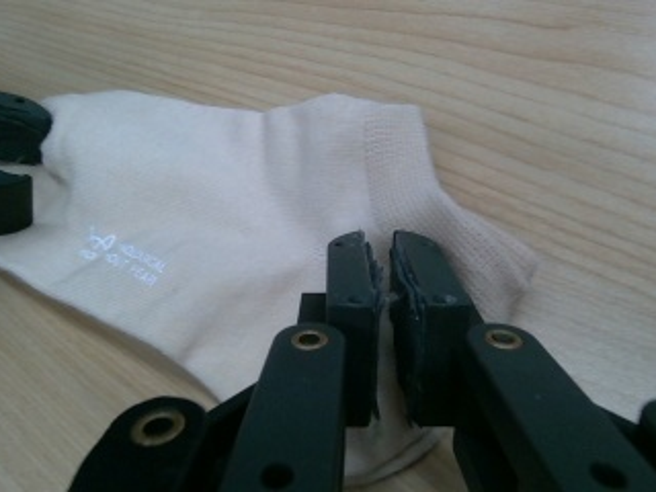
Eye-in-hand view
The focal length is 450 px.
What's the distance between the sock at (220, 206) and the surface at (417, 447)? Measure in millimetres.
79 mm
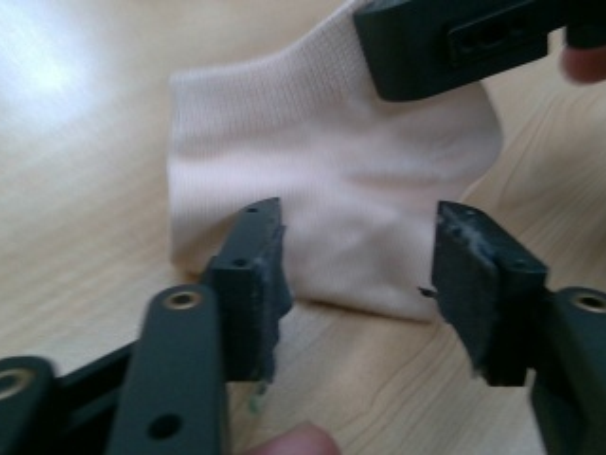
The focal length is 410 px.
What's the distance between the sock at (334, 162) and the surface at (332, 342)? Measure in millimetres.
56 mm
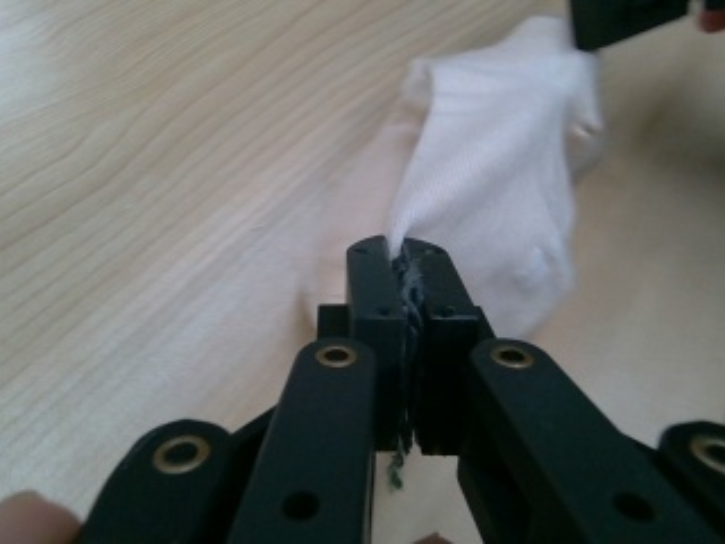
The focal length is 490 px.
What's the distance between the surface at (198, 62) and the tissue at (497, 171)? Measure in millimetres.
143 mm
